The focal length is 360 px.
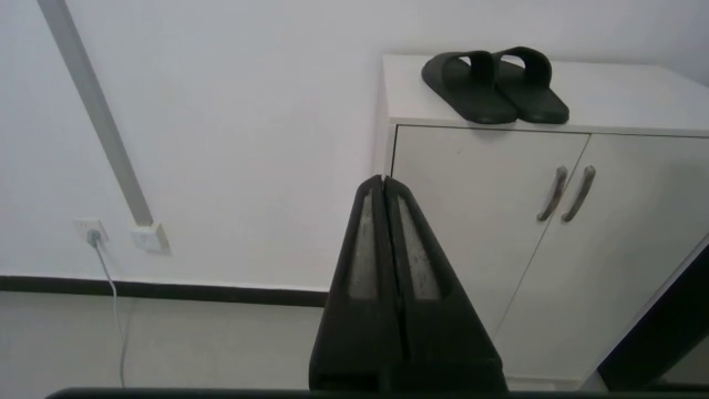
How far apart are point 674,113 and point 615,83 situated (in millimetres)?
103

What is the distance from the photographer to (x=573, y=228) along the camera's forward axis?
465 mm

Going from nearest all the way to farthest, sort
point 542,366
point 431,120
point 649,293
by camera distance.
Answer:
point 431,120 → point 649,293 → point 542,366

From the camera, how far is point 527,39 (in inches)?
22.17

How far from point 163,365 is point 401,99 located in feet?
2.62

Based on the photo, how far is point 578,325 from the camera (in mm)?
596

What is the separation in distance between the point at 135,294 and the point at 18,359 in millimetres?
261

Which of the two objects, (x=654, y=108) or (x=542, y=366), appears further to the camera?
(x=542, y=366)

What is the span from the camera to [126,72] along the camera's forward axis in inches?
23.21

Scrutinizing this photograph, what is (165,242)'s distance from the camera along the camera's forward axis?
810 mm

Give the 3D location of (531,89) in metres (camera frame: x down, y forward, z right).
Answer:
(-0.133, 0.422, 0.214)

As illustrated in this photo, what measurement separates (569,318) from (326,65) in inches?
22.77

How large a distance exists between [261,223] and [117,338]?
1.524 ft

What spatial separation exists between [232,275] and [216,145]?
355 mm

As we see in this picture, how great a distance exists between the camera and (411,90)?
0.43 m

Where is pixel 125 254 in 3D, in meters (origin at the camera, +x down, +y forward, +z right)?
(0.125, 0.837, -0.528)

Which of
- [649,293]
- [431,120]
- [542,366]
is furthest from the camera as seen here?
[542,366]

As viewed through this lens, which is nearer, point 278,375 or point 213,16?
point 213,16

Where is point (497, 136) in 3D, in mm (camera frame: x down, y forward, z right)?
(-69, 385, 158)

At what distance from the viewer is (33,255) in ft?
2.77

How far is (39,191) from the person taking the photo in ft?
2.40

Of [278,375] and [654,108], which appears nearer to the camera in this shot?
[654,108]

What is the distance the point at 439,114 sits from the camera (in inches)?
14.86
